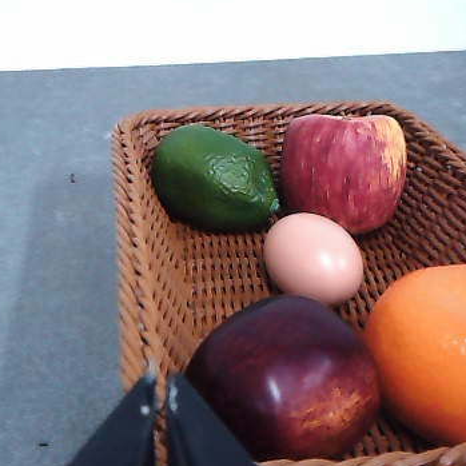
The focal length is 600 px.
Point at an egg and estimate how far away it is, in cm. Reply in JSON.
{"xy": [313, 258], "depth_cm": 28.8}
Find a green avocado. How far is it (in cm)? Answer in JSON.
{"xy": [215, 176], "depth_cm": 34.6}
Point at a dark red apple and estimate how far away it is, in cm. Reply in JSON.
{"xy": [290, 378], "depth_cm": 19.6}
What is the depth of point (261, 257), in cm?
35.4
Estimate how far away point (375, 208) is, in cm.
33.7
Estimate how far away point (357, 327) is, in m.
0.301
